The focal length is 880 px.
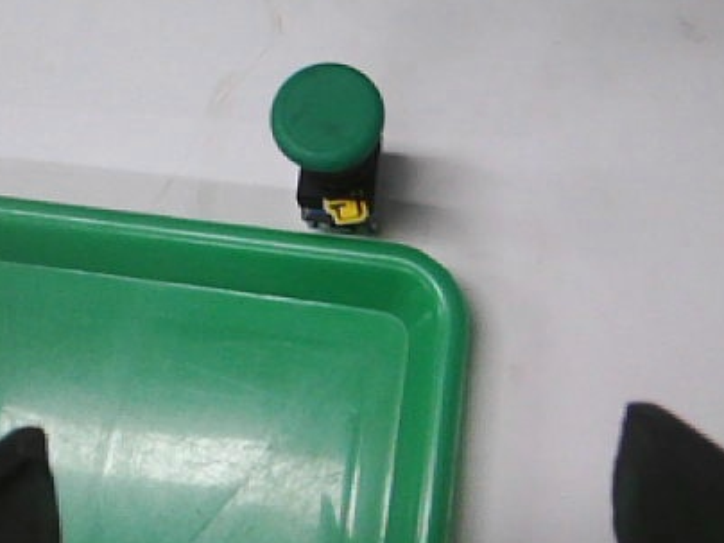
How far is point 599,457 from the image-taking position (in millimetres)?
328

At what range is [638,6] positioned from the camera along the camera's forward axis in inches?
14.93

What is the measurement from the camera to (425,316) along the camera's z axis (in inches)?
12.95

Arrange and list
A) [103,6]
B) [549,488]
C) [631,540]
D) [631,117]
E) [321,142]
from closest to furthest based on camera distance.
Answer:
[631,540]
[321,142]
[549,488]
[631,117]
[103,6]

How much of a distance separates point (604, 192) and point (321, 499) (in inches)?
6.42

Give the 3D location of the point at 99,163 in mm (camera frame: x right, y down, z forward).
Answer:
(-112, -46, 371)

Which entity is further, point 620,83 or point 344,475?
point 620,83

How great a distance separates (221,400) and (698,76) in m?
0.234

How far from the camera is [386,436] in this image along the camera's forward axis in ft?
1.093

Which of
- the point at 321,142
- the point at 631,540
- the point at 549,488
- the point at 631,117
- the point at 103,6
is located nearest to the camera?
the point at 631,540

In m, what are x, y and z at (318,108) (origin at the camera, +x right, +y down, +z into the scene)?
(-0.015, -0.054, 0.290)

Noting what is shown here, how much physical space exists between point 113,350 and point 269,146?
0.105 m

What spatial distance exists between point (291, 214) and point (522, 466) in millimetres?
133

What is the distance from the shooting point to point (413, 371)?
33.3 cm

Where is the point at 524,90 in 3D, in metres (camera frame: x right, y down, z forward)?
(0.068, -0.076, 0.371)

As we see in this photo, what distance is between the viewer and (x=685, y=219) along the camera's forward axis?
1.155 feet

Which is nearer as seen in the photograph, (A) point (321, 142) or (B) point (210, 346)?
(A) point (321, 142)

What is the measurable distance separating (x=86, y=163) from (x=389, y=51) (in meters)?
0.139

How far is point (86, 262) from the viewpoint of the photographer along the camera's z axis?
351 mm

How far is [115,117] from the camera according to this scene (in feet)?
1.238

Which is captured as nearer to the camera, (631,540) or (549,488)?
(631,540)

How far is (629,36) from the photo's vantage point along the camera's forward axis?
376mm

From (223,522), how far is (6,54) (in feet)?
0.748
